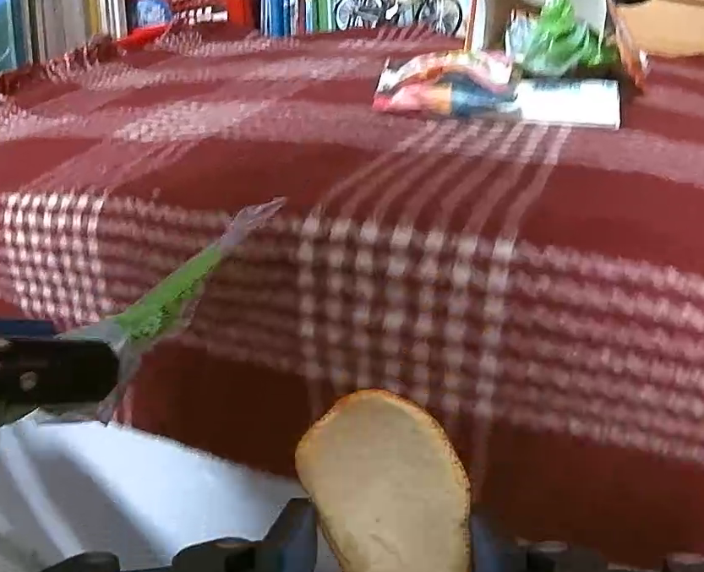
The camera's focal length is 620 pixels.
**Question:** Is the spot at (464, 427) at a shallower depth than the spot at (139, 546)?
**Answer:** Yes.

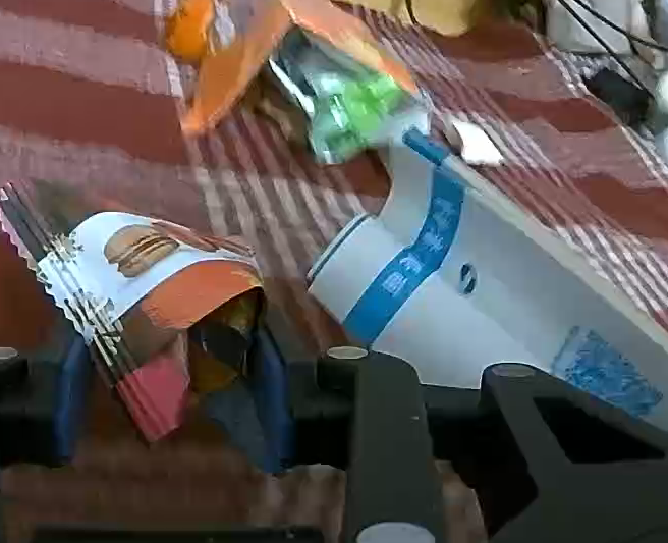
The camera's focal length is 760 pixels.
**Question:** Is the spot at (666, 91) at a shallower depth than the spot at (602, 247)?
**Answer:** No.

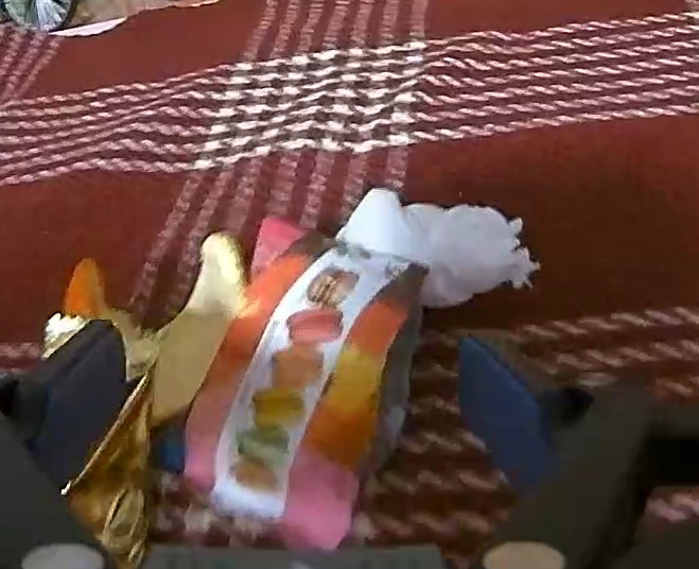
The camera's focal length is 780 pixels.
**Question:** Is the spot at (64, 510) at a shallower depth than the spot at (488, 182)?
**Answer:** Yes.

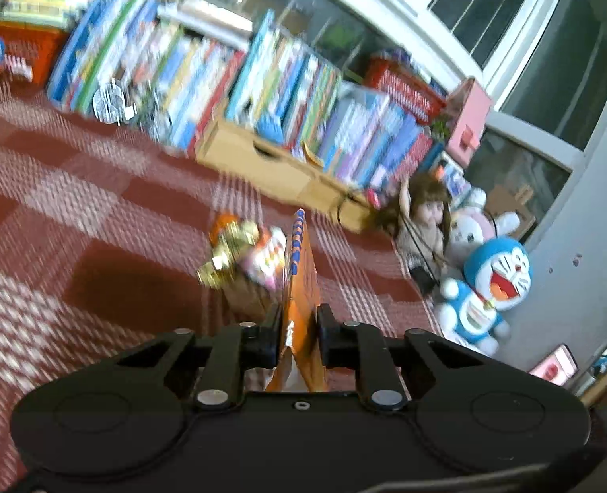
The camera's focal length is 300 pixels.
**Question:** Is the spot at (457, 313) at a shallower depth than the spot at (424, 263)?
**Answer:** Yes.

